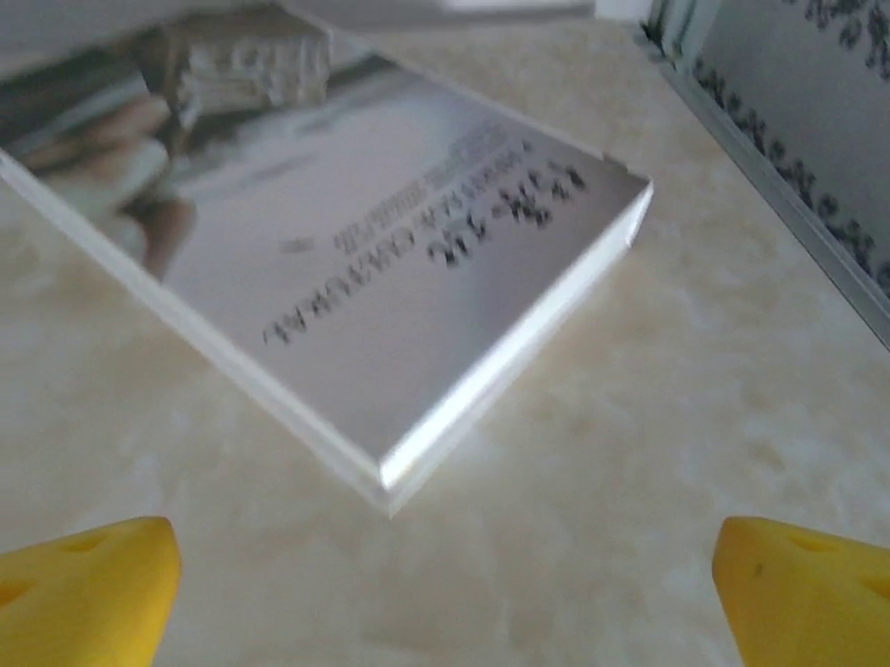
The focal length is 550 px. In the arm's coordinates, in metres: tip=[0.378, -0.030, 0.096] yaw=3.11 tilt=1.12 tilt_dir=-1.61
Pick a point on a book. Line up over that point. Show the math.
Book: pixel (390, 264)
Going straight down, the gripper lands at: (441, 639)
Gap right in the image ≈ -0.020 m
Gap up in the image ≈ 0.112 m
Image right, in the arm's axes = (cos(yaw), sin(yaw)) = (cos(3.11), sin(3.11)) = (-1.000, 0.032)
Image up, in the arm's axes = (-sin(yaw), cos(yaw)) = (-0.032, -1.000)
Move = gap right * image right + gap up * image up = -0.020 * (-1.000, 0.032) + 0.112 * (-0.032, -1.000) = (0.016, -0.113) m
New position = tip + move = (0.378, -0.030) + (0.016, -0.113) = (0.394, -0.143) m
Length of the move = sqrt(0.016^2 + (-0.113)^2) = 0.114 m
Lined up already (within 0.02 m)? 0.114 >= 0.02, so no
